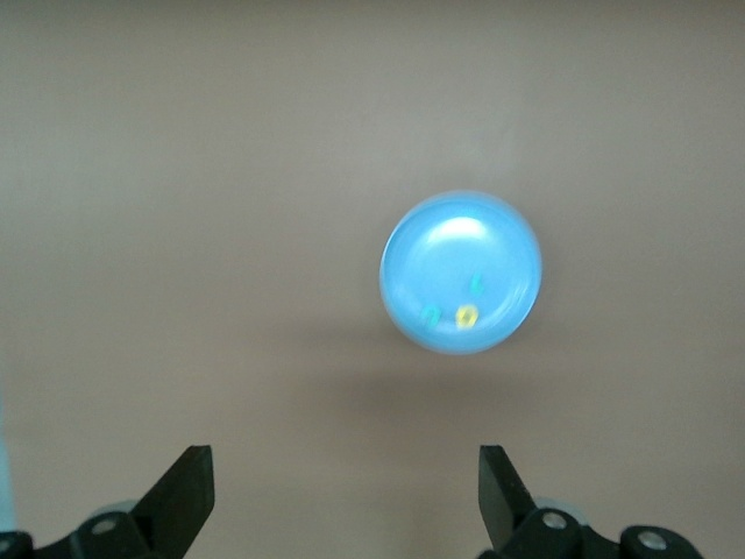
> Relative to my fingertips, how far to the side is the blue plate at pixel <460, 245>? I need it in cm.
11.6 to the right
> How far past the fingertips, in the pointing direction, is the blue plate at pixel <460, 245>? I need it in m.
0.418
